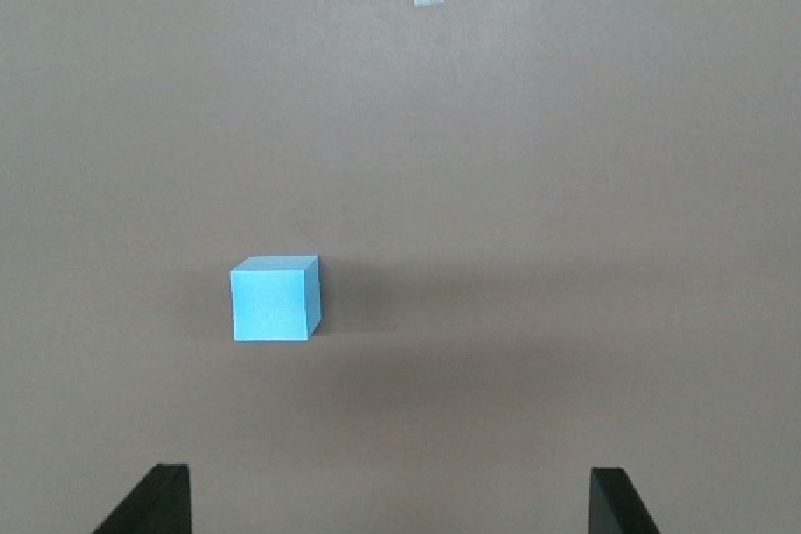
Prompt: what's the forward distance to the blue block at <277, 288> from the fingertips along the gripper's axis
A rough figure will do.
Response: 0.38m

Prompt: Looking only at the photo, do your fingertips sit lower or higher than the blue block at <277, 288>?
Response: Lower

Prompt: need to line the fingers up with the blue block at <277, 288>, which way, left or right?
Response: Left

